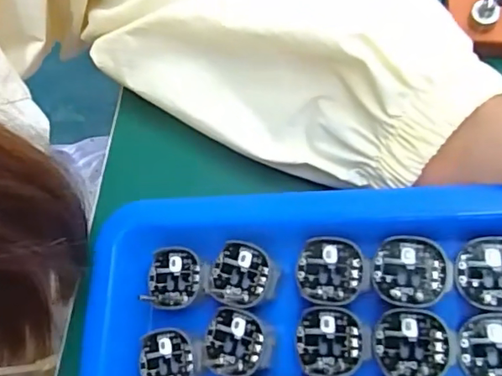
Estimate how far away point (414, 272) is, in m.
0.197
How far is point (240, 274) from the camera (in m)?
0.214
